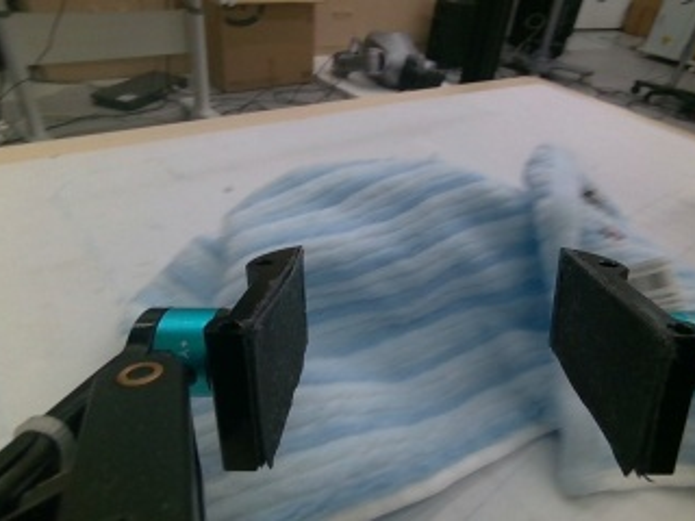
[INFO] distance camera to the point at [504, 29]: 1.47 meters
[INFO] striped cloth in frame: yes
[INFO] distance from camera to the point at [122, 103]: 2.01 meters
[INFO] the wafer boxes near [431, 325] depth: not in this picture
